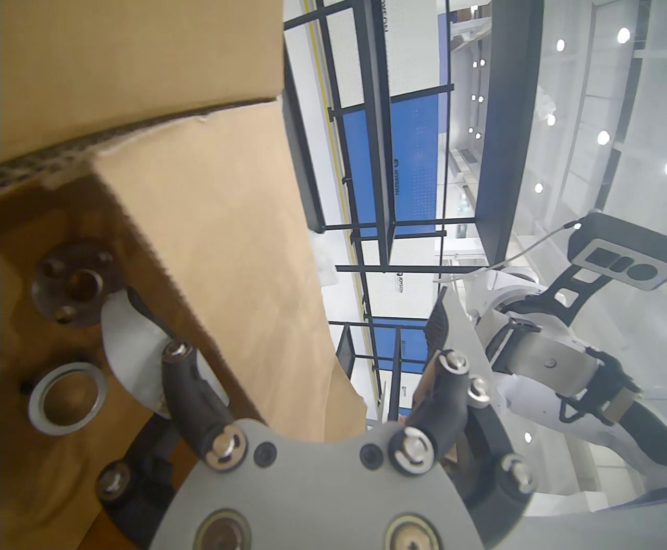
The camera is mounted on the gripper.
Tell me how far it is between pixel (391, 22) and the blue panels at pixel (411, 172). Answer in m. Return JSON.
Answer: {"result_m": 1.31}
How far into the scene is pixel (570, 173), counting from the camera? Answer in m. Return JSON.
Answer: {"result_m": 3.92}
What's the distance from my viewpoint to the blue panels at pixel (411, 172)? Answer in m. Return JSON.
Answer: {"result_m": 2.69}
Does pixel (345, 35) fall at a range of less than 0.9 meters from the camera? Return JSON.
Answer: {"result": false}
checking depth order, pixel (391, 22) or pixel (59, 309) nearer the camera? Return JSON.
Answer: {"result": "pixel (59, 309)"}
